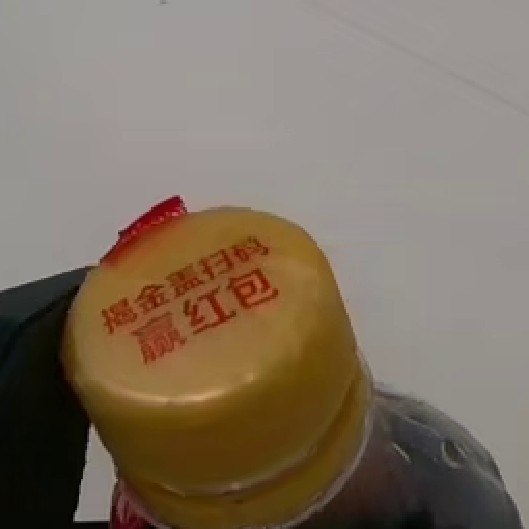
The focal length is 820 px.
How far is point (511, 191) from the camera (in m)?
0.33
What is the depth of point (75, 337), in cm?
7.9
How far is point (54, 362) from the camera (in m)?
0.08
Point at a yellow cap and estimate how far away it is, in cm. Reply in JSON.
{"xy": [210, 362], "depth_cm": 7.5}
